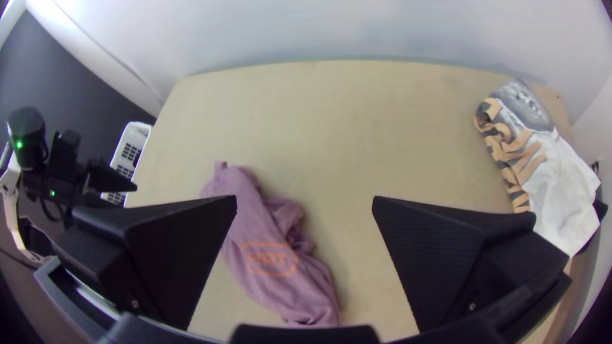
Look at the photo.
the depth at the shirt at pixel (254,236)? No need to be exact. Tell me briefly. Maybe 30 centimeters.
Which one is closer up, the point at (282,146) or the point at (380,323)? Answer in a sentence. It's the point at (380,323).
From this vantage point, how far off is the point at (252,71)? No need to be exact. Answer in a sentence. Its depth is about 55 centimeters.
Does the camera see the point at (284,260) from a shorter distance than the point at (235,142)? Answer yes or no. yes
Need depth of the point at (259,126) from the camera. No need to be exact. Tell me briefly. Around 45 centimeters.
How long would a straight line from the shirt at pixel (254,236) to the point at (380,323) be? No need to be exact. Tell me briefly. Approximately 23 centimeters.
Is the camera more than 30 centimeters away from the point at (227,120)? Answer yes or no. yes
